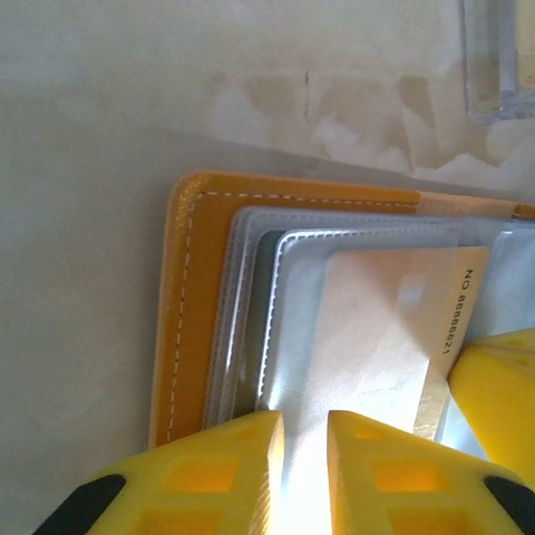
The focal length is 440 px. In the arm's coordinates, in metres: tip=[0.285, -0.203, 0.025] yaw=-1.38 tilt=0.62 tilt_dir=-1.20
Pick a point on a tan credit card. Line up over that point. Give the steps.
Tan credit card: pixel (387, 322)
Spot straight below the gripper: (296, 424)
Offset right in the picture ≈ 0.024 m
Offset up in the picture ≈ 0.018 m
Picture right, in the arm's axes = (cos(yaw), sin(yaw)) = (cos(-1.38), sin(-1.38)) = (0.190, -0.982)
Picture up, in the arm's axes = (-sin(yaw), cos(yaw)) = (0.982, 0.190)
Move = offset right × picture right + offset up × picture up = 0.024 × (0.190, -0.982) + 0.018 × (0.982, 0.190) = (0.022, -0.020) m
New position = tip + move = (0.285, -0.203) + (0.022, -0.020) = (0.307, -0.223) m
Length of the move = √(0.022² + (-0.020)²) = 0.030 m
Lined up already (within 0.02 m)? 0.030 ≥ 0.02, so no
